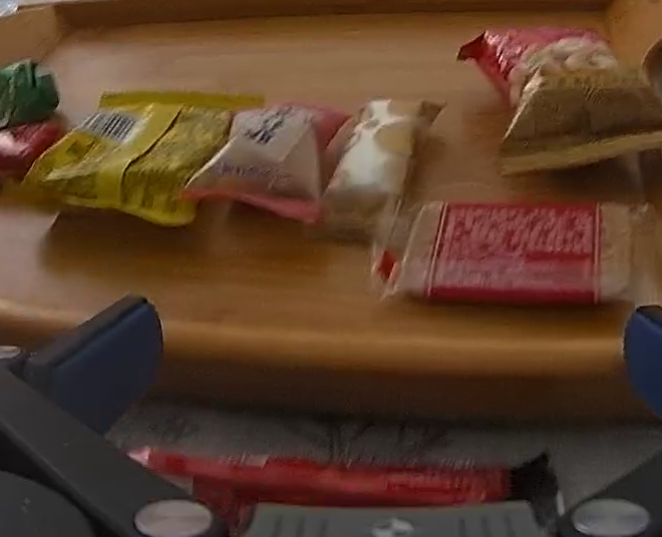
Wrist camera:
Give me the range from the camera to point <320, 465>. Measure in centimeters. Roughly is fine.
About 17 cm from the camera.
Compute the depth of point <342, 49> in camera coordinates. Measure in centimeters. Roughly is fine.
I'd estimate 34 cm.
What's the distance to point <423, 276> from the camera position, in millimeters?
I'd say 208 mm.
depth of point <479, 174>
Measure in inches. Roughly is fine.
About 10 in.
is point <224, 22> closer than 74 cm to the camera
Yes.
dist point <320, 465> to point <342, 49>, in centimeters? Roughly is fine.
Looks like 22 cm.
